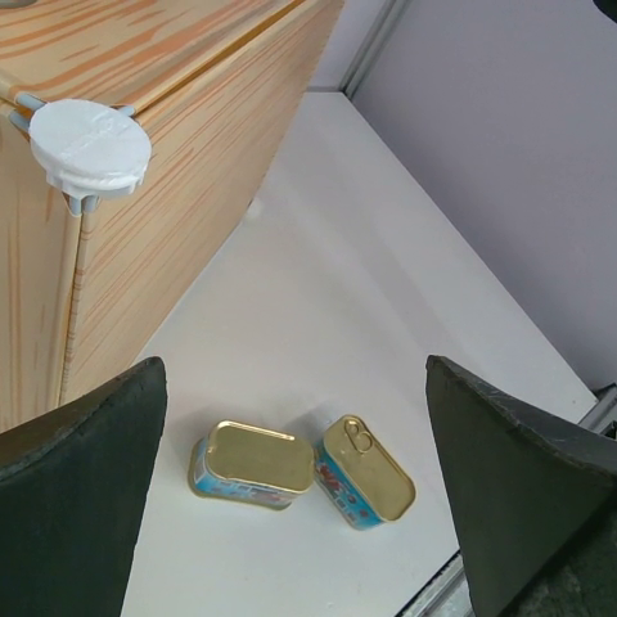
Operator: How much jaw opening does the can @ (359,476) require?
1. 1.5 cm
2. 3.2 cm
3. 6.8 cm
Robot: 3
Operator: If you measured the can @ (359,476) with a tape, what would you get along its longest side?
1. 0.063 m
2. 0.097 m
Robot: 2
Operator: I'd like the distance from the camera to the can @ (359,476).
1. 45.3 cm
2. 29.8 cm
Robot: 1
